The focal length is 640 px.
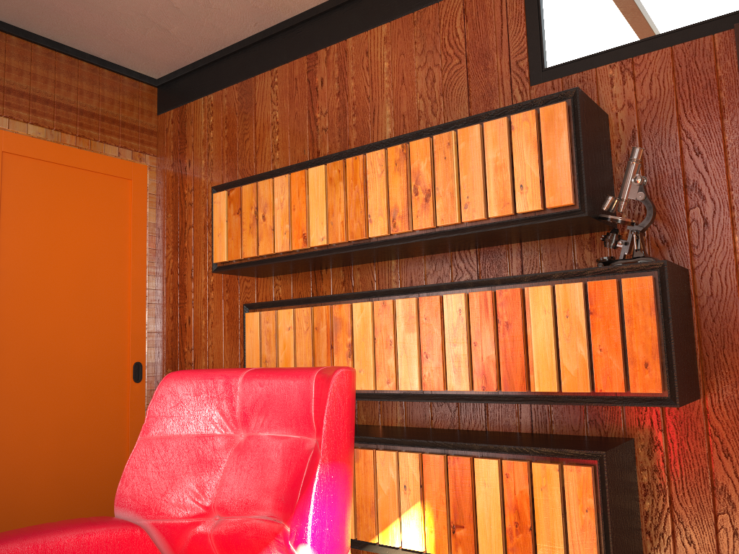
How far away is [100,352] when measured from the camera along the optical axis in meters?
3.27

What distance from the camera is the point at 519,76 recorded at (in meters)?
2.34

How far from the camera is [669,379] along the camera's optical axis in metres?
1.70

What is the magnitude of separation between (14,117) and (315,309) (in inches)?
71.2

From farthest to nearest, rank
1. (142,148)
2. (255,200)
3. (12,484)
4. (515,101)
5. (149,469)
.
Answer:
(142,148)
(12,484)
(255,200)
(515,101)
(149,469)

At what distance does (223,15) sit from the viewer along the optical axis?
300 centimetres

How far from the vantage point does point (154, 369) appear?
351 cm

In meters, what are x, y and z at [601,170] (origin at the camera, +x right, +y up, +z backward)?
(0.73, 0.33, -2.00)

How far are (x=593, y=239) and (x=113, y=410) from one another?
8.23 ft

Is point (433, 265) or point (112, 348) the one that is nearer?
point (433, 265)

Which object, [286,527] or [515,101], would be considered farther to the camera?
[515,101]

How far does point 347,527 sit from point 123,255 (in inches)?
102

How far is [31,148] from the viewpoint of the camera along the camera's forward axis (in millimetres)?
3077

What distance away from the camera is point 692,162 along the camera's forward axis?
1.97 m

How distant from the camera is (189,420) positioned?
5.00 feet

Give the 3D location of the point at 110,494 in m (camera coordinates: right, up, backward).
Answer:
(-1.31, -1.10, -3.24)

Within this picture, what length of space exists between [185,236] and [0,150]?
939 millimetres

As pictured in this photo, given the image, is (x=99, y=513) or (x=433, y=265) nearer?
(x=433, y=265)

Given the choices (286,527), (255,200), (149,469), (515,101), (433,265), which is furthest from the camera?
(255,200)

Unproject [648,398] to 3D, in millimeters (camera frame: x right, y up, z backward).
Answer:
(751, -327, -1723)

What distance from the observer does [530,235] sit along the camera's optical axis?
214 cm

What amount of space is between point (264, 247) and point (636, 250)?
4.66 ft

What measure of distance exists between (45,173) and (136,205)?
50 cm
